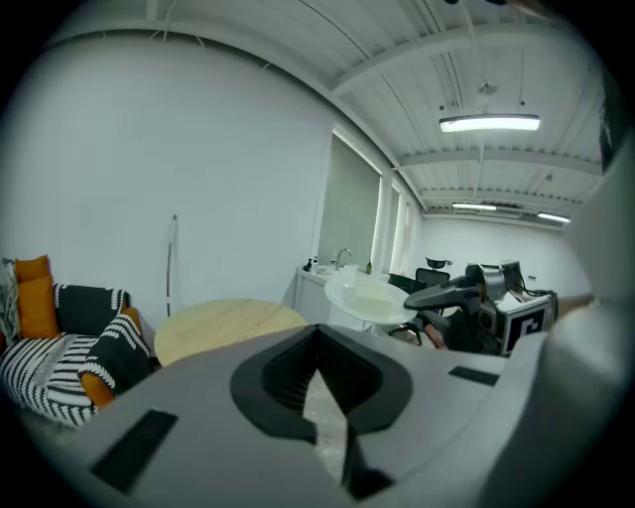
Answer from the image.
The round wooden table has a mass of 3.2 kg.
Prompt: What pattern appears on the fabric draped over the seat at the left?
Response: The fabric has a black and white striped pattern.

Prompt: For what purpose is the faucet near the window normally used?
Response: Dispensing water.

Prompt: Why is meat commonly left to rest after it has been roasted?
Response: Resting allows the meat to retain more of its juices when it is carved.

Prompt: Tell me the distance from the camera to the table seen at (227, 324). I need it in cm.
Response: about 50 cm

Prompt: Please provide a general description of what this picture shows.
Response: The picture is a wide-angle view past a black gripper into a bright white room with tables, a seat draped in patterned fabric, a sink and ceiling lights.

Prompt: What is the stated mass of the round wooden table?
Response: 3.2 kg.

